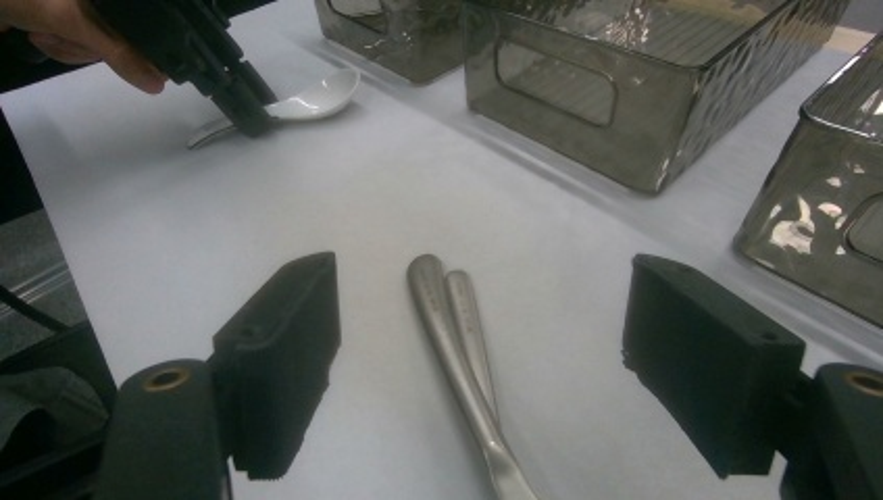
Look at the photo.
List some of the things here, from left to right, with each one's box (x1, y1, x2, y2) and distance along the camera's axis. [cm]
- gray transparent plastic bin: [314, 0, 462, 83]; 33.0 cm
- silver metal utensil: [408, 254, 537, 500]; 22.6 cm
- silver metal utensil: [446, 271, 498, 421]; 21.7 cm
- gray transparent plastic bin: [462, 0, 848, 194]; 22.0 cm
- gray transparent plastic bin: [735, 35, 883, 327]; 18.4 cm

